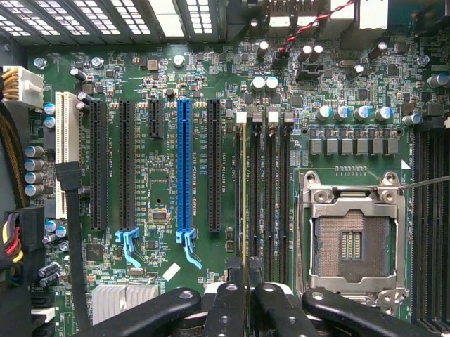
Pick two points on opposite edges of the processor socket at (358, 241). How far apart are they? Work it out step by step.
Real span ≈ 7.6 cm
Edges: (297, 241), (404, 241)
Span in the image = 404 - 297 = 107 px
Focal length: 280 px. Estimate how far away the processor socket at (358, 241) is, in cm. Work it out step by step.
Distance from the camera = focal length · real span / span in the image = 280 · 7.6 / 107 = 19.9 cm
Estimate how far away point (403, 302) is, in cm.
19.5
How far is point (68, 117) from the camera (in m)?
0.185
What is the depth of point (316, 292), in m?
0.105
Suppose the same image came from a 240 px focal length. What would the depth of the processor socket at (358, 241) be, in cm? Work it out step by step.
Distance from the camera = focal length · real span / span in the image = 240 · 7.6 / 107 = 17.0 cm
